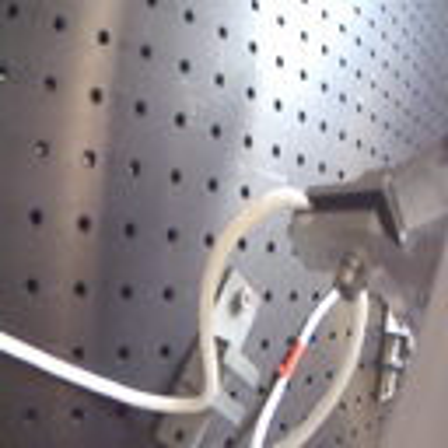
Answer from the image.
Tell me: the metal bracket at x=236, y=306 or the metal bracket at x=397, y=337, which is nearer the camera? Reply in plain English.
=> The metal bracket at x=236, y=306 is closer to the camera.
